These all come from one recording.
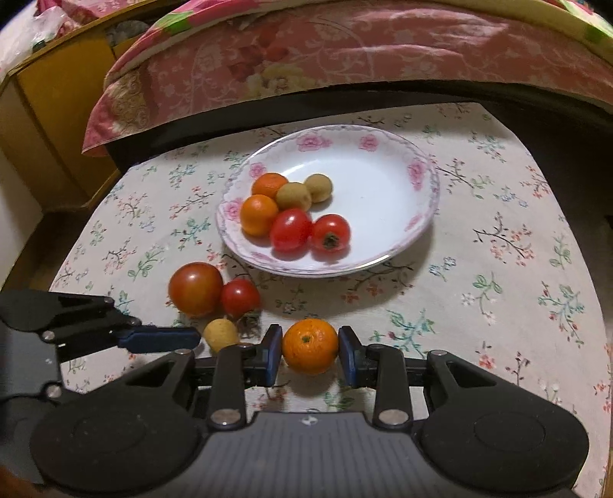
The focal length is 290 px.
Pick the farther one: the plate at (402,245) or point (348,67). point (348,67)
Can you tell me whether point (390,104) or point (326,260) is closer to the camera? point (326,260)
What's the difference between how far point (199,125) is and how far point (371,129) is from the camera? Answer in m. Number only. 0.105
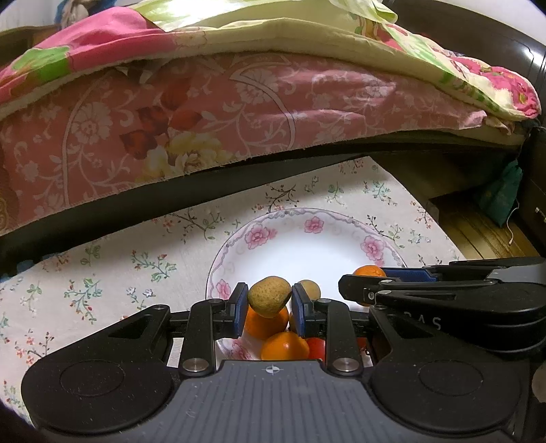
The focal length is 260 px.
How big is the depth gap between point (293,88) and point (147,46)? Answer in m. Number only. 0.091
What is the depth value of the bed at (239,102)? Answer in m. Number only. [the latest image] 0.230
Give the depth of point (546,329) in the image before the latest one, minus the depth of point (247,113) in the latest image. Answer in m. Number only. -0.091
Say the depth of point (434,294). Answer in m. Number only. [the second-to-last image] 0.185
